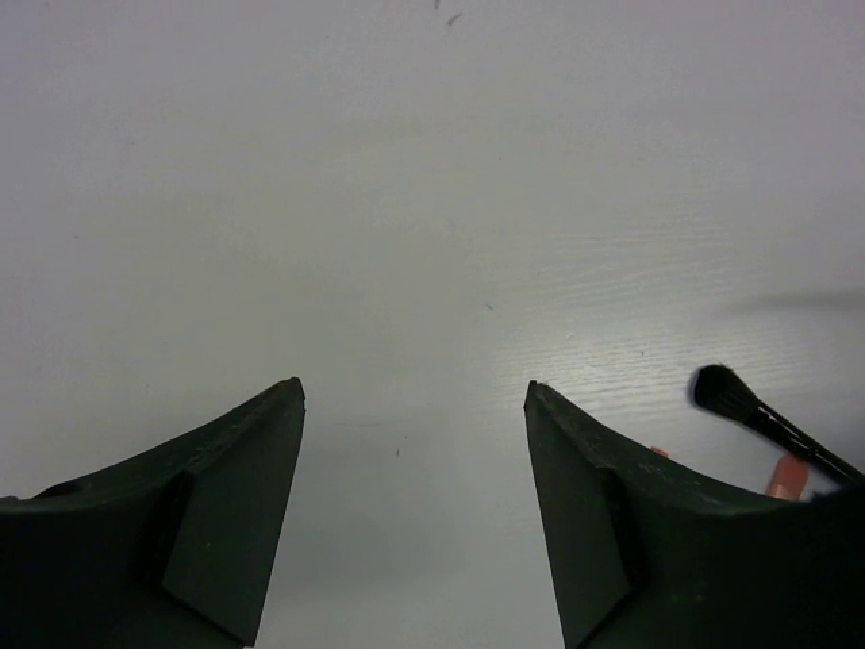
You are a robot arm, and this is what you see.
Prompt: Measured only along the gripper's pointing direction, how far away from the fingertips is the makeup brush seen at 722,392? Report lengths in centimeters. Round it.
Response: 7 centimeters.

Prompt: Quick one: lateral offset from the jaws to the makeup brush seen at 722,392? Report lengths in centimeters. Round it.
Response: 16 centimeters right.

